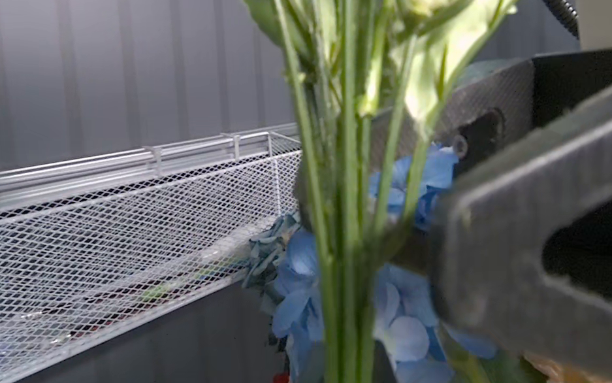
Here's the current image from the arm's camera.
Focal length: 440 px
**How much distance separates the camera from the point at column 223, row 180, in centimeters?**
50 cm

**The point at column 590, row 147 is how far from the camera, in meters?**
0.06 m

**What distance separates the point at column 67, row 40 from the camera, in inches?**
16 in

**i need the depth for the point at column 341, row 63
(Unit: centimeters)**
7 cm

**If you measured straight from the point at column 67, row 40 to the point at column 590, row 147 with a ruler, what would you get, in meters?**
0.46 m

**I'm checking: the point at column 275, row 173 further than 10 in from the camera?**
Yes

